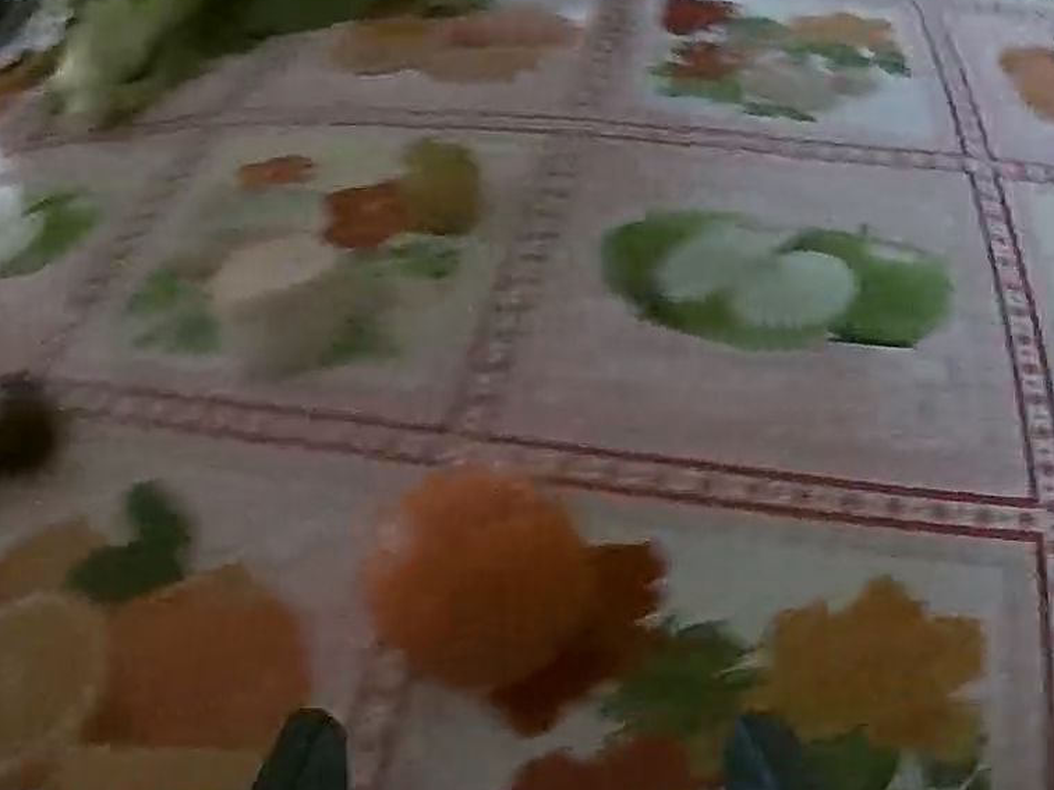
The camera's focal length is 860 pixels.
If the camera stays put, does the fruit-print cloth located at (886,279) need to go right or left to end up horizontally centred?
Left.
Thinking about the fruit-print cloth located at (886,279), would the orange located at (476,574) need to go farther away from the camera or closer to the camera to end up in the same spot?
Farther.
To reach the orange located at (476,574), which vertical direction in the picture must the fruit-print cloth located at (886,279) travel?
Down.
